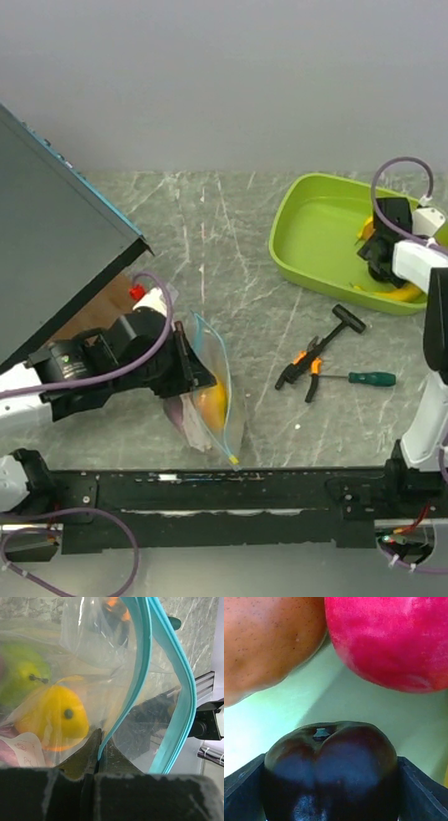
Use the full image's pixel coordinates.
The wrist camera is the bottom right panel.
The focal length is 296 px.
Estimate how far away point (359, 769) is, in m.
0.104
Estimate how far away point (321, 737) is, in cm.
11.7
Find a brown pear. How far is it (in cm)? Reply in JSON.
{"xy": [228, 626], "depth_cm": 11.5}
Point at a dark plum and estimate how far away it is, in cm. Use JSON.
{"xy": [330, 787], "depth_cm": 9.9}
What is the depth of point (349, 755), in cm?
10.5
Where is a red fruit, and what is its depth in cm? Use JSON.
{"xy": [423, 619], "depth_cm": 9.2}
